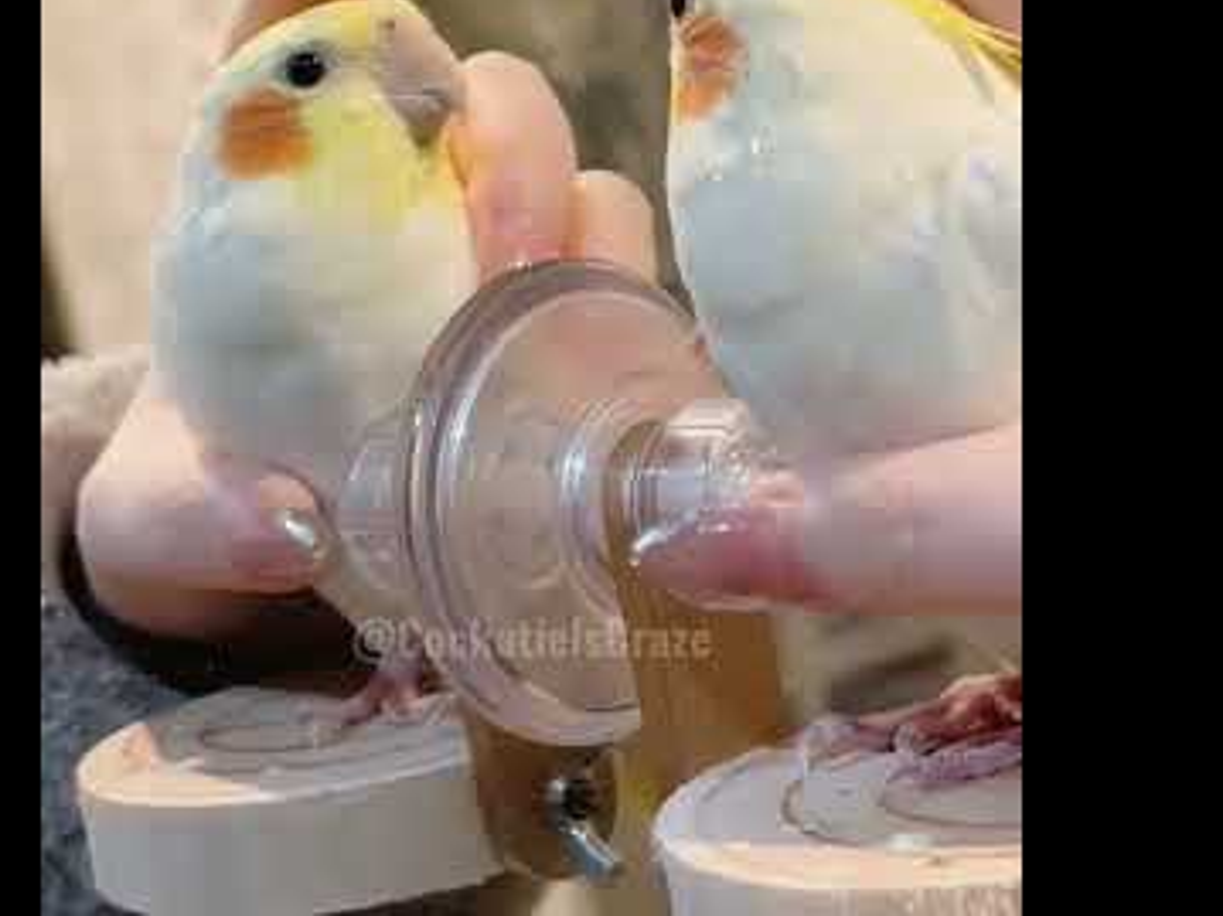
[INFO] the transparent plastic disc max extent: 7 centimeters
[INFO] the metal screw compared to the white cockatiel located at (849,212), nearer: The white cockatiel
[INFO] camera range to the transparent plastic disc: 50 centimeters
